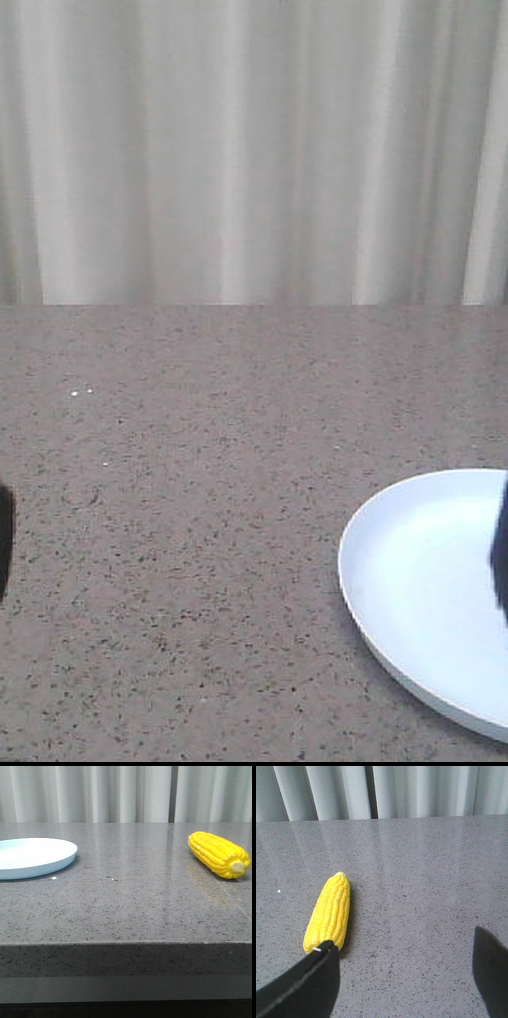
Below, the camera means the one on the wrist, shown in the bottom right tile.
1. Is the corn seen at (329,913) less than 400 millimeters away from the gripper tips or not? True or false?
true
